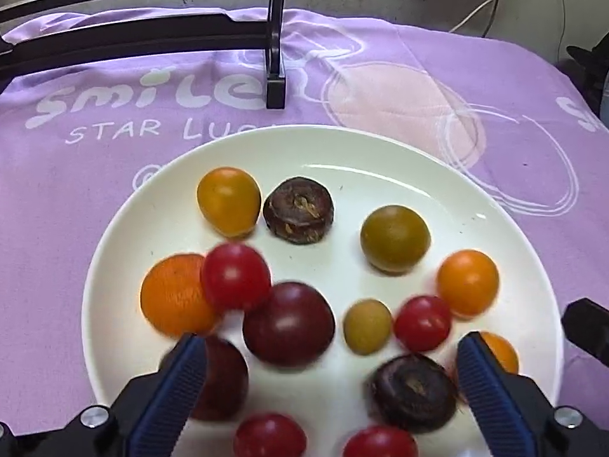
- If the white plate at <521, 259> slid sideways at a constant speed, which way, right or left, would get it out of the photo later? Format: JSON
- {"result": "left"}
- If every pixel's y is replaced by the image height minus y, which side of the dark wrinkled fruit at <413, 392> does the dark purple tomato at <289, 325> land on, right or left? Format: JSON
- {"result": "left"}
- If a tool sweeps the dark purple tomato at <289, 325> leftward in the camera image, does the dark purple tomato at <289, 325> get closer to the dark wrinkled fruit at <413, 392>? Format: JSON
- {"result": "no"}
